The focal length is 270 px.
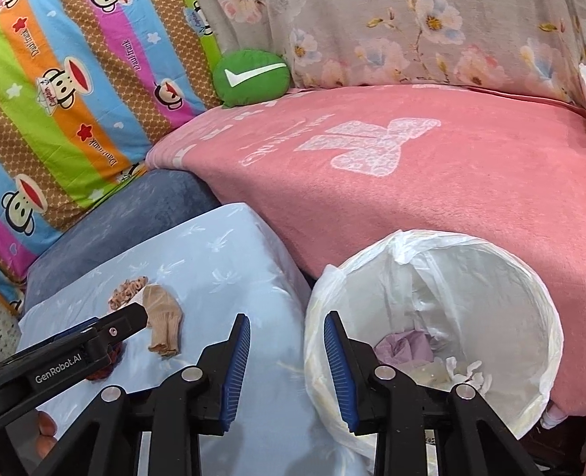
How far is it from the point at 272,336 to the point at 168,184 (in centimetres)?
67.0

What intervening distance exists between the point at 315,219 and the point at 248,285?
0.570ft

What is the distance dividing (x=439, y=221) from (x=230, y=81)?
1.132 m

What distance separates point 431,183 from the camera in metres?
0.322

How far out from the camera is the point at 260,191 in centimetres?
52.7

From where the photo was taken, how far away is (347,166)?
0.398 metres

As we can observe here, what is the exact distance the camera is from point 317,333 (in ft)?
0.753

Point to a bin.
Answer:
(547,313)

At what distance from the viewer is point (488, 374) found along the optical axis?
26.1 centimetres

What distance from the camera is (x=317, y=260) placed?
0.500 meters

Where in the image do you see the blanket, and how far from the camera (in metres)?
(439, 206), 0.288 metres

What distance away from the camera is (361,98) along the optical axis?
0.700 m

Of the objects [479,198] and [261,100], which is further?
[261,100]

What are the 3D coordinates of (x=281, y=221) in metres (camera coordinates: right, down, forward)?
(-0.022, -0.032, 0.527)

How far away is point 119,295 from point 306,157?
37.9 centimetres

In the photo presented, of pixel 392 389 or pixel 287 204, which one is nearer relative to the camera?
pixel 392 389

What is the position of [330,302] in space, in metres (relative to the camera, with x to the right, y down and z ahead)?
(0.037, 0.063, 0.261)

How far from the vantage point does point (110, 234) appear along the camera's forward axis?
0.644m

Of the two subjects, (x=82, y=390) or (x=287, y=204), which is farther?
(x=287, y=204)
